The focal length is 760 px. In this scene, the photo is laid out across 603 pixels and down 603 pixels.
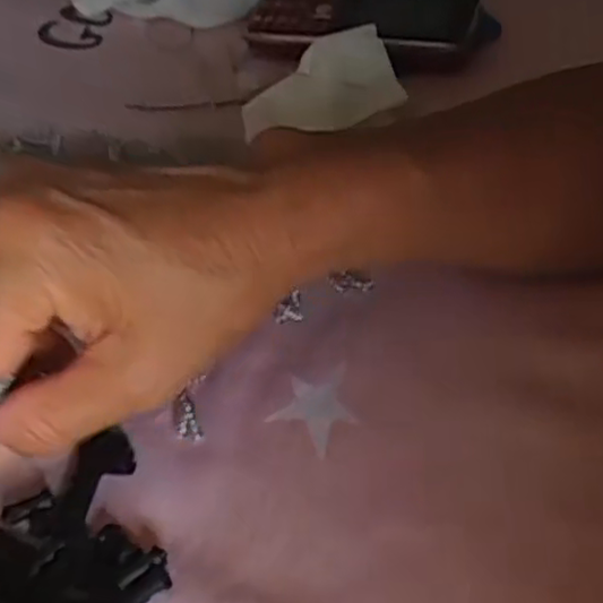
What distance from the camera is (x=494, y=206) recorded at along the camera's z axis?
0.899 feet

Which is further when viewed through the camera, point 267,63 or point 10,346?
point 267,63

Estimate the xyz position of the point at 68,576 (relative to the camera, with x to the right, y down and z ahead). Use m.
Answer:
(-0.074, 0.088, 0.239)

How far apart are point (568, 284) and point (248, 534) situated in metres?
0.16

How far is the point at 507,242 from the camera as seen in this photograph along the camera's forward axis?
278 mm

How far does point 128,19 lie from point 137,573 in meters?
0.33

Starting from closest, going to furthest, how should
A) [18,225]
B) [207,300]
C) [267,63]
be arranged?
[18,225]
[207,300]
[267,63]

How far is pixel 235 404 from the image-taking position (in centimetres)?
27.9

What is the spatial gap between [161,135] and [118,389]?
0.19 metres

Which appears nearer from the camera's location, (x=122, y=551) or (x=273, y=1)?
(x=122, y=551)

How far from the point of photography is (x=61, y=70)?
1.452 feet

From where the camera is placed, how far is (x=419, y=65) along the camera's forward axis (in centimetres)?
40.9

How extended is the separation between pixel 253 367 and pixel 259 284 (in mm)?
57

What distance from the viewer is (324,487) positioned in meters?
0.25

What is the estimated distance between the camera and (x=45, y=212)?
21.4cm

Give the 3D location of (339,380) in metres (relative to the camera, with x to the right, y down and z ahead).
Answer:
(0.015, 0.030, 0.282)

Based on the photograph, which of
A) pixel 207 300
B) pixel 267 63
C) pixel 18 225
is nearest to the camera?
pixel 18 225

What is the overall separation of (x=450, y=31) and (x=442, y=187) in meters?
0.20

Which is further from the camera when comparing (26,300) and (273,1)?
(273,1)

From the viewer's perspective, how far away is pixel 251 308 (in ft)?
0.80

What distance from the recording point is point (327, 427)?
0.887 feet

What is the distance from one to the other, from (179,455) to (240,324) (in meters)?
0.06

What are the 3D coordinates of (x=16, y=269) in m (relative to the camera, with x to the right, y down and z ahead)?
(-0.076, -0.008, 0.213)
